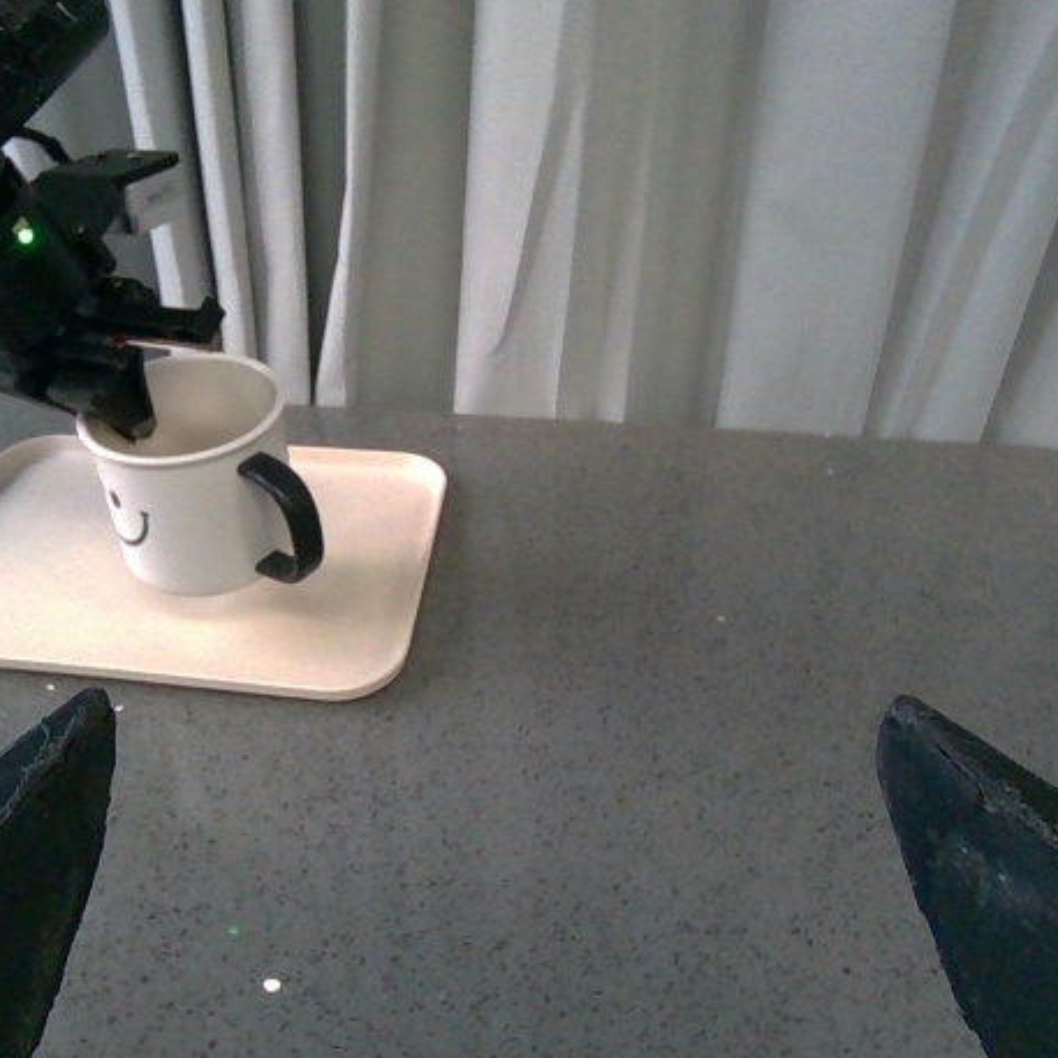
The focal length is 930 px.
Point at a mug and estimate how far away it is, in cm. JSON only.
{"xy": [207, 503], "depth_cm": 41.3}
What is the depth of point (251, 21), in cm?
55.4
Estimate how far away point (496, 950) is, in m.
0.330
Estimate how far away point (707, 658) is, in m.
0.458
